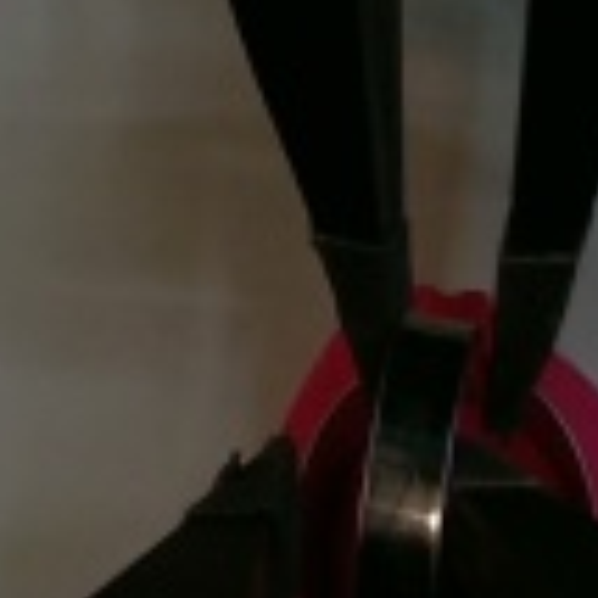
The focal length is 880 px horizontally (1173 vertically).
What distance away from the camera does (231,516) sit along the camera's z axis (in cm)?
11.2

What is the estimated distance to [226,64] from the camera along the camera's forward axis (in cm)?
24.3

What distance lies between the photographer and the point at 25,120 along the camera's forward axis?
0.24 metres

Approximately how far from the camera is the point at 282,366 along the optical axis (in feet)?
0.70

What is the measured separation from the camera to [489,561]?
0.328 feet

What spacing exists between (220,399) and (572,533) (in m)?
0.12

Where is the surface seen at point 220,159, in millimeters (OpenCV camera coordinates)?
(-21, -27, 234)

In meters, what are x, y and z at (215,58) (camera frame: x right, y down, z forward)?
(-0.023, -0.049, 0.243)

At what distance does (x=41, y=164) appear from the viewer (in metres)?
0.24

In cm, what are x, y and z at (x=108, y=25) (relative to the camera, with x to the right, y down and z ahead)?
(-5.4, -5.8, 25.1)

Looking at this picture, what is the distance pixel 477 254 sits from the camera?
0.22 metres

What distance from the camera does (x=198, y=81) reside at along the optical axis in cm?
24.2

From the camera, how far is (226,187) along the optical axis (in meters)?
0.23
